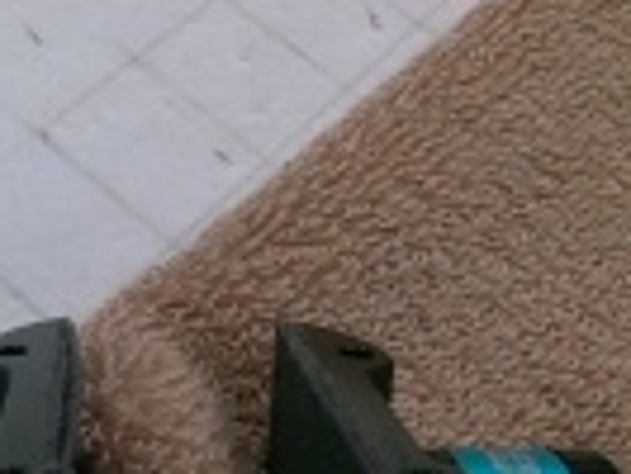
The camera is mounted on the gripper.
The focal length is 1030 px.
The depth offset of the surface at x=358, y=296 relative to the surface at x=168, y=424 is 2.5 centimetres.
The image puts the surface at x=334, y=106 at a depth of 14.4 centimetres.
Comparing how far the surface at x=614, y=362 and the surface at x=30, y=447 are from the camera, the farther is the surface at x=614, y=362.
